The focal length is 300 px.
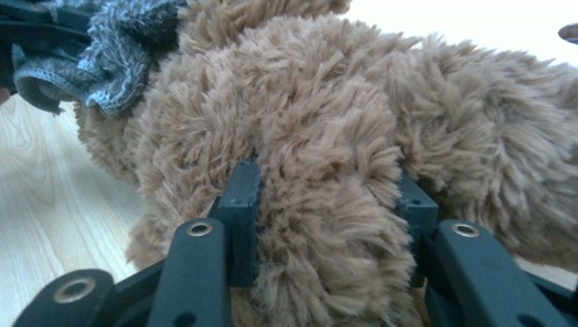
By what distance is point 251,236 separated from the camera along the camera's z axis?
0.238ft

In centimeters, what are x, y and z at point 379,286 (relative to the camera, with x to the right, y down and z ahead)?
(2.2, 3.0, 7.2)

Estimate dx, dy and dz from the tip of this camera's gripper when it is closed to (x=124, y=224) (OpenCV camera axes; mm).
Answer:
(-125, 37, 97)

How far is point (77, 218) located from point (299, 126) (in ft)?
0.72

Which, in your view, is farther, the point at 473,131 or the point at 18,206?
the point at 18,206

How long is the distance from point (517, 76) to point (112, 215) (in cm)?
24.5

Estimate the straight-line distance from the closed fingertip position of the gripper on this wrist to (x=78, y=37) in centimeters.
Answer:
16.7

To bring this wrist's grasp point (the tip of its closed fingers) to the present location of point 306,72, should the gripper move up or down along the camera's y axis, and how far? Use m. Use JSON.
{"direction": "up", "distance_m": 0.033}

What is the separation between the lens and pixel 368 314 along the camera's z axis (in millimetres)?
72

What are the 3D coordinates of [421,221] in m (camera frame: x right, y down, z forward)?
(0.033, 0.015, 0.074)

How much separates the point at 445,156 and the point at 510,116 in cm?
2.3

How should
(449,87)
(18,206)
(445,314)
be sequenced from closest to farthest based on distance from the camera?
(445,314) → (449,87) → (18,206)

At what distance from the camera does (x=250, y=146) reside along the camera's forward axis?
0.09 meters

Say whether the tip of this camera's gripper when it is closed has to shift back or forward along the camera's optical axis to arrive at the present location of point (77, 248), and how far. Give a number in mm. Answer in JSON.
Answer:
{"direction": "forward", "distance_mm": 89}

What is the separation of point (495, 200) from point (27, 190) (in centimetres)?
33.5

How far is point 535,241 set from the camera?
0.277ft

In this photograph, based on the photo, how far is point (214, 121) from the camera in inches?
3.74

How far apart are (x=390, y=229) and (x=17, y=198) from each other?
313mm

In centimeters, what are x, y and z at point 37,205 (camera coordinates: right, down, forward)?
(-20.6, 3.4, 24.1)

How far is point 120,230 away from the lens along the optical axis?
206 mm

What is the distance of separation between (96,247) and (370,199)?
0.20 m

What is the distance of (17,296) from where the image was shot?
18.4 centimetres

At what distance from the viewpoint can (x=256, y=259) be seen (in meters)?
0.08

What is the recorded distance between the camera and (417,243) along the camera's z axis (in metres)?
0.07

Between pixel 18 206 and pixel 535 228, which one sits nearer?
pixel 535 228

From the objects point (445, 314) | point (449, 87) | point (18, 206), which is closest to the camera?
point (445, 314)

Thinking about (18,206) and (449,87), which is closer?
(449,87)
